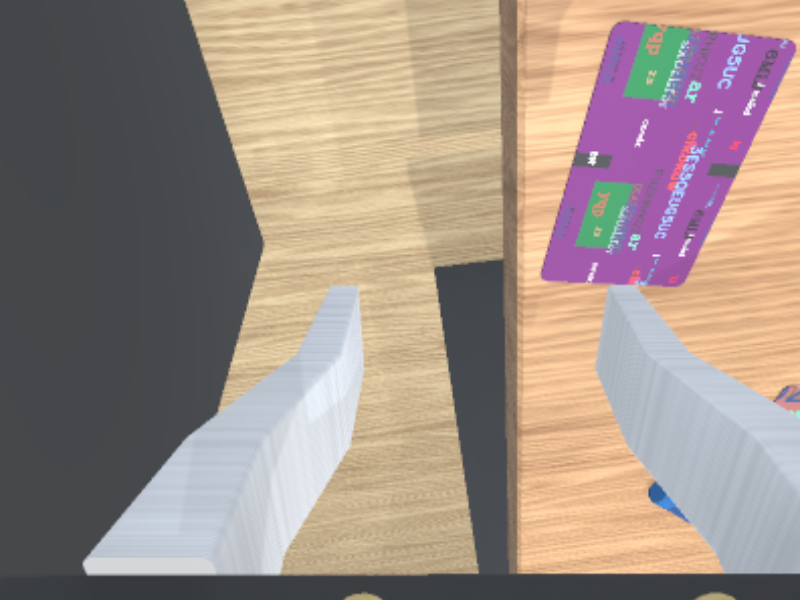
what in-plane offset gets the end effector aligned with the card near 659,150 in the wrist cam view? right 58mm; up 22mm
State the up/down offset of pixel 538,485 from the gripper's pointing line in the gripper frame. down 153mm
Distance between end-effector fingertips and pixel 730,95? about 105mm
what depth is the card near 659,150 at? about 168mm
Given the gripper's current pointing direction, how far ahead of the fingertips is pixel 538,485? about 91mm
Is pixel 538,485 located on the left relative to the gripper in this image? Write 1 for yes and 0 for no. 0
